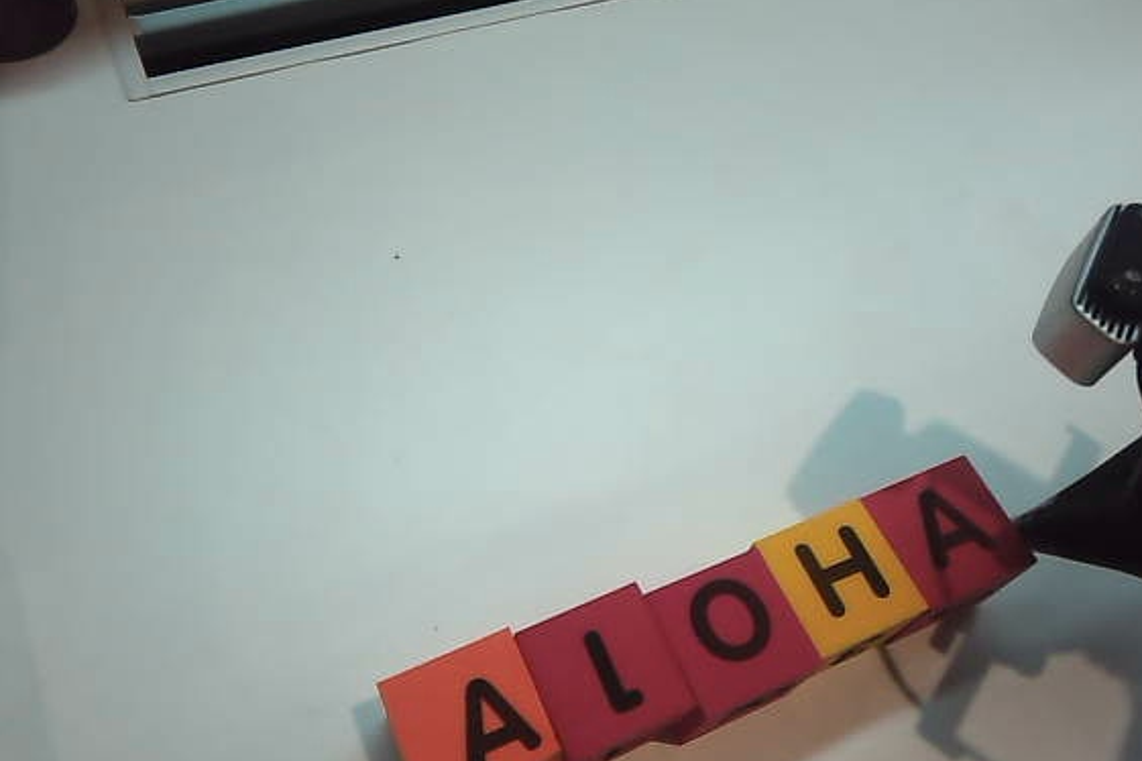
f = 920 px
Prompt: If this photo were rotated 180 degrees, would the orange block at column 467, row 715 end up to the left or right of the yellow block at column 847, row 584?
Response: right

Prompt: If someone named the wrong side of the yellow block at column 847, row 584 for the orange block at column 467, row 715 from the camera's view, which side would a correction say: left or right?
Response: left

